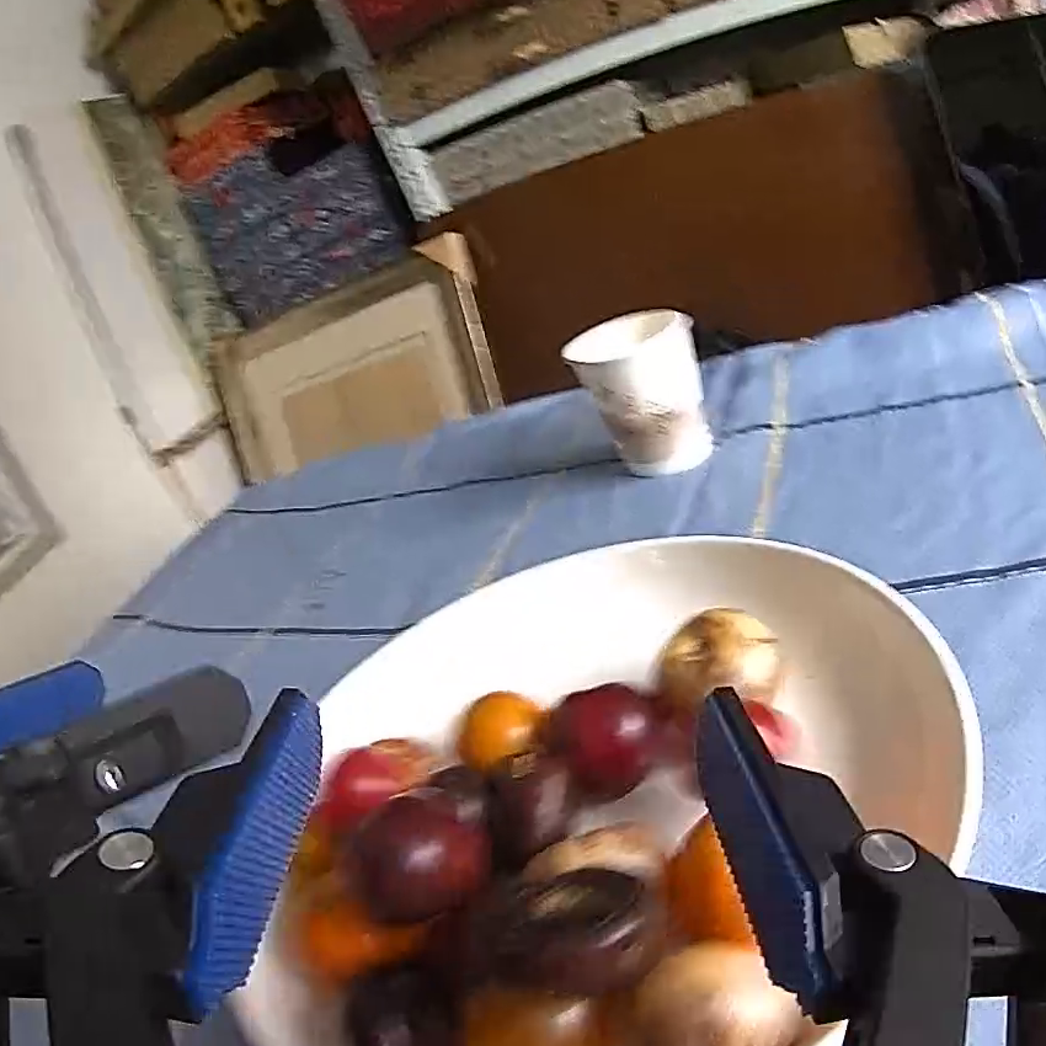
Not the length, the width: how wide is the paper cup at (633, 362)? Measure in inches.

Maybe 2.5 inches.

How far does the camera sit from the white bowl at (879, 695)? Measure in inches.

That's 8.7 inches.

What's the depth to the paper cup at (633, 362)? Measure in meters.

The depth is 0.412 meters.

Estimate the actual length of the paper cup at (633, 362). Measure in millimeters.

I'd guess 102 millimeters.

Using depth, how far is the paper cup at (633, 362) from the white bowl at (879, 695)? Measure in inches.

Somewhere around 9.6 inches.

